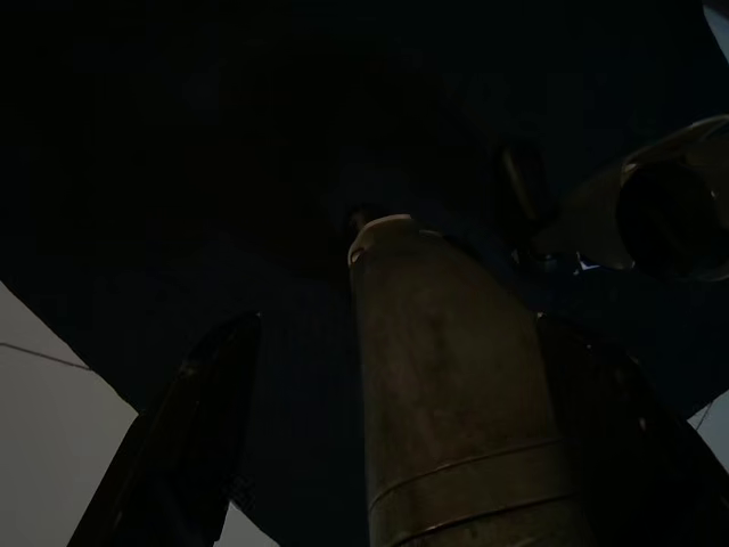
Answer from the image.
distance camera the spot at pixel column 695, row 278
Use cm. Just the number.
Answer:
29.5
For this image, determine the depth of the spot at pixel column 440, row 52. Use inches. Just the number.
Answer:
22.8
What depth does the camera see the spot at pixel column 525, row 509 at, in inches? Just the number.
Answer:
3.7
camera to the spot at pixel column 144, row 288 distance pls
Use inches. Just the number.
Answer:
21.6
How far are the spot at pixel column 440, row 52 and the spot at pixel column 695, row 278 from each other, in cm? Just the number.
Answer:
41.5
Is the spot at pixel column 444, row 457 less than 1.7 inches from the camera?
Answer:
No.
